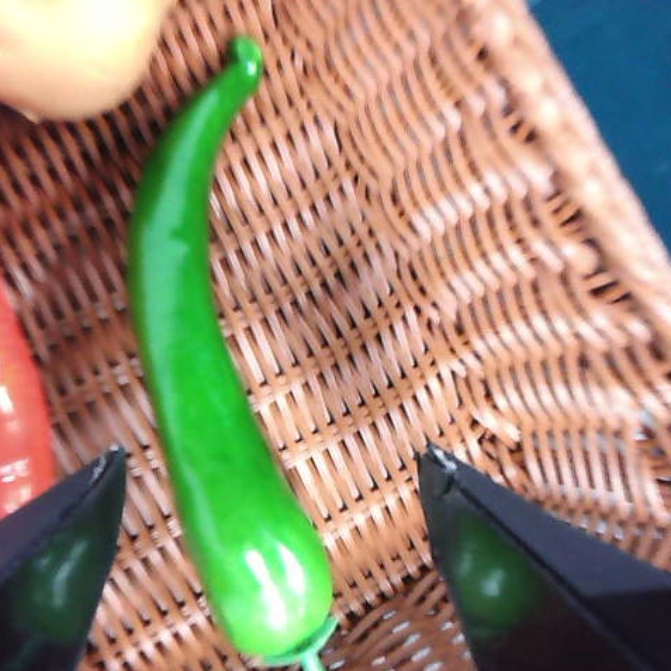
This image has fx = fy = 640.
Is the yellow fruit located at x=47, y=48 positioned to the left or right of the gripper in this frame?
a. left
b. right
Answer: a. left
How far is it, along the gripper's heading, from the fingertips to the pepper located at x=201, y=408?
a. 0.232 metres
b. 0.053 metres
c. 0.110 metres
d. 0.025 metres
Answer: d. 0.025 metres
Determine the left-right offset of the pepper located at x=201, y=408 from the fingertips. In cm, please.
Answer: 1.8 centimetres left.
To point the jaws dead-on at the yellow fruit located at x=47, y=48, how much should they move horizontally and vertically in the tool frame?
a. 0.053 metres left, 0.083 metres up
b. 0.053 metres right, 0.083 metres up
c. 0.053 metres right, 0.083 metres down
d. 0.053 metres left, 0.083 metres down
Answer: a. 0.053 metres left, 0.083 metres up
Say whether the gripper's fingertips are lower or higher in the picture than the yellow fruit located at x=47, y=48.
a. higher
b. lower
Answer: b. lower
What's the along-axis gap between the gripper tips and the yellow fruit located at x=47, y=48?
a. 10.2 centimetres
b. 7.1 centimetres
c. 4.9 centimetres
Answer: c. 4.9 centimetres
